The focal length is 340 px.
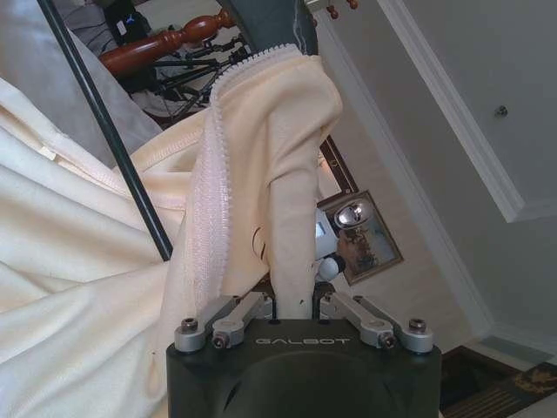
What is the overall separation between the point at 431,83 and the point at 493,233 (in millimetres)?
1316

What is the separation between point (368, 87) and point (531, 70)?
70.05 inches

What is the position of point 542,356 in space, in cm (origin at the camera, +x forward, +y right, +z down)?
(249.5, 199.2, 107.9)

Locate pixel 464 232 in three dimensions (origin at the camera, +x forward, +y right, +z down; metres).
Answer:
(3.111, 1.753, 0.190)

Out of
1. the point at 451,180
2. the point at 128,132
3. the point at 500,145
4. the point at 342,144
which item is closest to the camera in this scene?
the point at 128,132

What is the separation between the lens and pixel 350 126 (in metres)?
3.639

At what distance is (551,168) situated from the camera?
2.117 m

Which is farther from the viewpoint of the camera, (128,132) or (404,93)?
(404,93)

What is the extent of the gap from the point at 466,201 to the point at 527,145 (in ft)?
2.499

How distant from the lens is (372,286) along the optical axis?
3.378 m

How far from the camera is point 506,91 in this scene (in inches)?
85.64

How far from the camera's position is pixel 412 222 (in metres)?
3.478

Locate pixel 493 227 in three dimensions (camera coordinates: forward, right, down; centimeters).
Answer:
(270.7, 176.0, 13.1)

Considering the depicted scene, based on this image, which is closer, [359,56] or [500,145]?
[500,145]

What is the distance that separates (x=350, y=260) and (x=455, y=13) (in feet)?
7.257

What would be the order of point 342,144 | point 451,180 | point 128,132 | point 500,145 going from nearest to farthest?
point 128,132
point 500,145
point 451,180
point 342,144

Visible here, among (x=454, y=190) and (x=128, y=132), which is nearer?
(x=128, y=132)

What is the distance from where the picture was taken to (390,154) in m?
3.596

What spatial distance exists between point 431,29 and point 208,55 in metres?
1.702

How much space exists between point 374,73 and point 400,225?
1.545m

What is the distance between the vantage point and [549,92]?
75.50 inches

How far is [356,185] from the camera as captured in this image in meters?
3.500

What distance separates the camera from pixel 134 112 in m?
1.070
